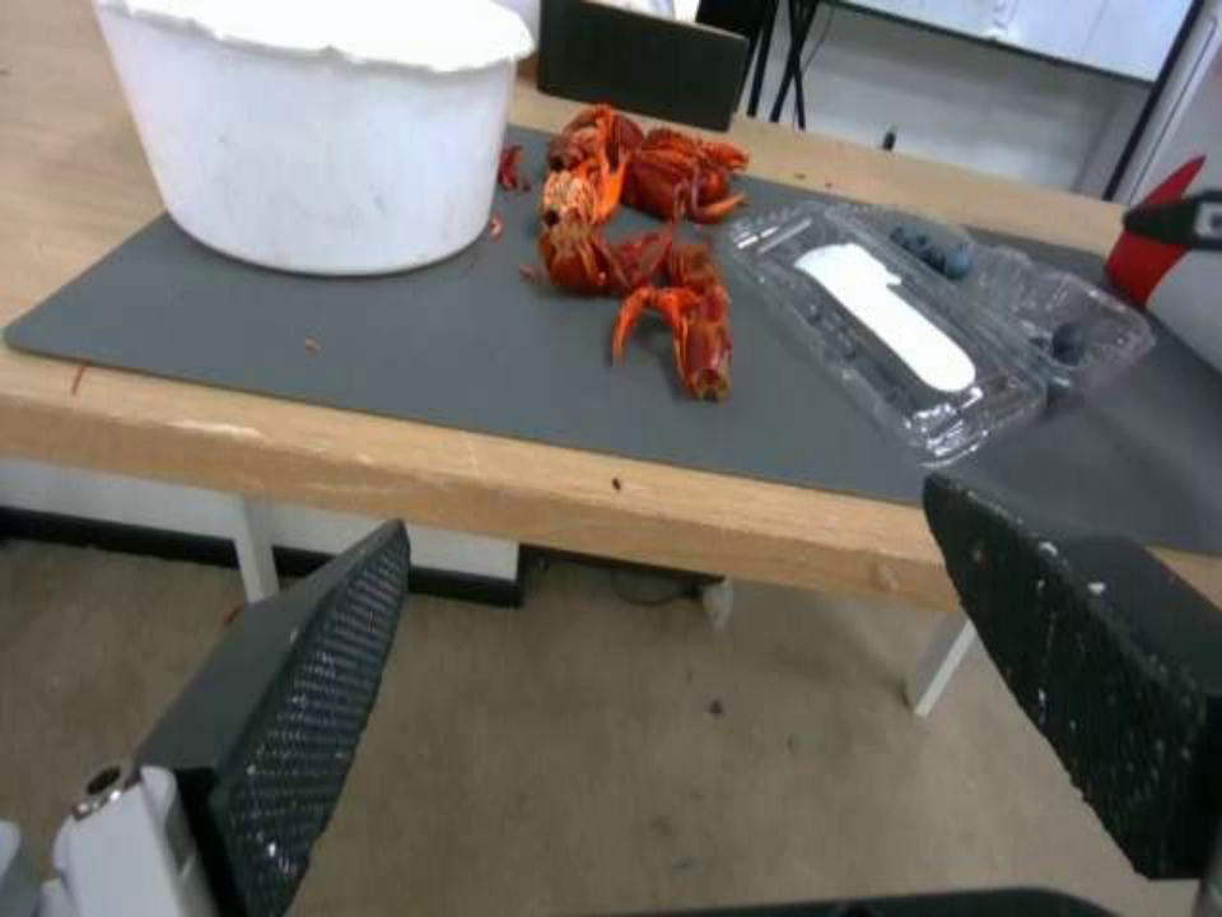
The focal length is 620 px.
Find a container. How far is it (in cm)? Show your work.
Location: (320, 138)
Opposite edges: (140, 136), (502, 136)
Size in the image = 502 - 140 = 362 px
Actual size ≈ 18.2 cm
Depth = focal length * actual size / size in the image = 620 * 18.2 / 362 = 31.2 cm
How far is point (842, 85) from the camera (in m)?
2.826
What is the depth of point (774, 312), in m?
0.390
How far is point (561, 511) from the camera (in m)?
0.253
